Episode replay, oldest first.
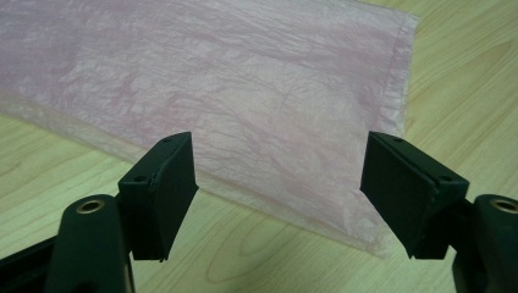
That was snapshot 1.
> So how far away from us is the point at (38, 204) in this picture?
16 cm.
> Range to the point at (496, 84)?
21 cm.
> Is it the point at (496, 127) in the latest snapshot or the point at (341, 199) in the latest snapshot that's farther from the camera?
The point at (496, 127) in the latest snapshot.
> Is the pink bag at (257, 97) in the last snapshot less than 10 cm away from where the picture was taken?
No.
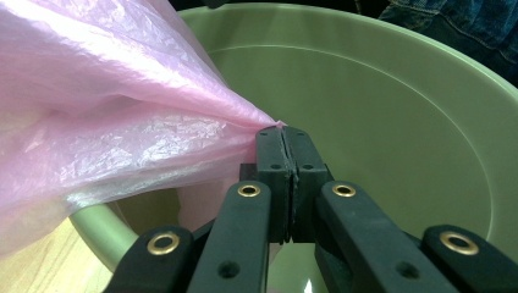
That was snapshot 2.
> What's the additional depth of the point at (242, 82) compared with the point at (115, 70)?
12 cm.
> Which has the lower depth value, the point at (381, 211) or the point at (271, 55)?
The point at (381, 211).
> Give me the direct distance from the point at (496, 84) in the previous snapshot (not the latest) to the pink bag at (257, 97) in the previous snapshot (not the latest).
19 cm.
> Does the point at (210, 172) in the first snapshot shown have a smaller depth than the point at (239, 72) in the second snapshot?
Yes.
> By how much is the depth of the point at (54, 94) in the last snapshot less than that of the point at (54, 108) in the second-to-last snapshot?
7 cm.
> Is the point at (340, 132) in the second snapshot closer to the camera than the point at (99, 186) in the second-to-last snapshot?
No.
